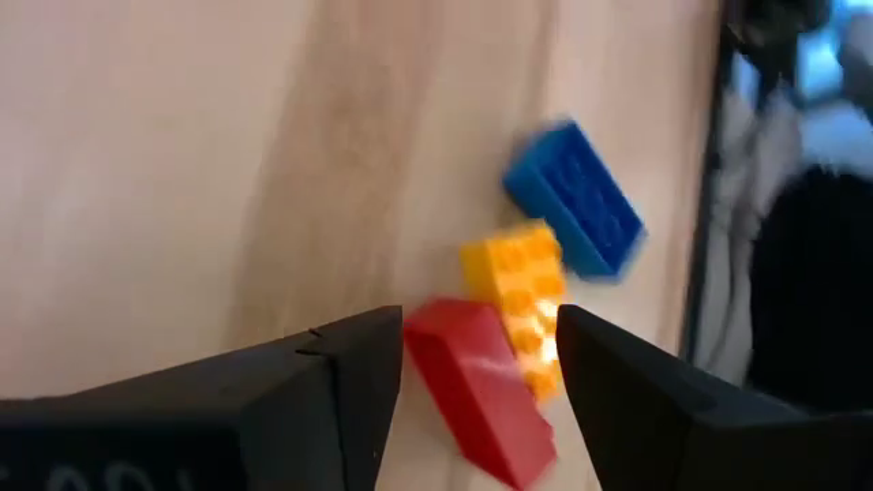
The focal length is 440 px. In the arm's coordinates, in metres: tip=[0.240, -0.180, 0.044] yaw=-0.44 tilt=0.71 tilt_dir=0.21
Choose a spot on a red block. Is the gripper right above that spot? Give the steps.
Red block: pixel (475, 389)
Going straight down, the gripper lands at: (390, 312)
Offset right in the picture ≈ 0.014 m
Offset up in the picture ≈ -0.022 m
Picture right, in the arm's axes = (cos(yaw), sin(yaw)) = (cos(-0.44), sin(-0.44)) = (0.905, -0.426)
Picture up, in the arm's axes = (-sin(yaw), cos(yaw)) = (0.426, 0.905)
Move = offset right * picture right + offset up * picture up = 0.014 * (0.905, -0.426) + (-0.022) * (0.426, 0.905) = (0.003, -0.026) m
New position = tip + move = (0.240, -0.180) + (0.003, -0.026) = (0.243, -0.206) m
Length of the move = sqrt(0.003^2 + (-0.026)^2) = 0.026 m
Lined up (within 0.02 m)? 0.026 >= 0.02, so no
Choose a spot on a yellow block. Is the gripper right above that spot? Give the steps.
Yellow block: pixel (520, 285)
Going straight down, the gripper lands at: (390, 312)
Offset right in the picture ≈ 0.040 m
Offset up in the picture ≈ 0.009 m
Picture right, in the arm's axes = (cos(yaw), sin(yaw)) = (cos(-0.44), sin(-0.44)) = (0.905, -0.426)
Picture up, in the arm's axes = (-sin(yaw), cos(yaw)) = (0.426, 0.905)
Move = offset right * picture right + offset up * picture up = 0.040 * (0.905, -0.426) + 0.009 * (0.426, 0.905) = (0.040, -0.009) m
New position = tip + move = (0.240, -0.180) + (0.040, -0.009) = (0.280, -0.189) m
Length of the move = sqrt(0.040^2 + (-0.009)^2) = 0.041 m
Lined up (within 0.02 m)? 0.041 >= 0.02, so no
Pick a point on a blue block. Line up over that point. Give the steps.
Blue block: pixel (576, 201)
Going straight down, the gripper lands at: (390, 312)
Offset right in the picture ≈ 0.072 m
Offset up in the picture ≈ 0.042 m
Picture right, in the arm's axes = (cos(yaw), sin(yaw)) = (cos(-0.44), sin(-0.44)) = (0.905, -0.426)
Picture up, in the arm's axes = (-sin(yaw), cos(yaw)) = (0.426, 0.905)
Move = offset right * picture right + offset up * picture up = 0.072 * (0.905, -0.426) + 0.042 * (0.426, 0.905) = (0.083, 0.007) m
New position = tip + move = (0.240, -0.180) + (0.083, 0.007) = (0.323, -0.173) m
Length of the move = sqrt(0.083^2 + 0.007^2) = 0.083 m
Lined up before moving (within 0.02 m)? 0.083 >= 0.02, so no
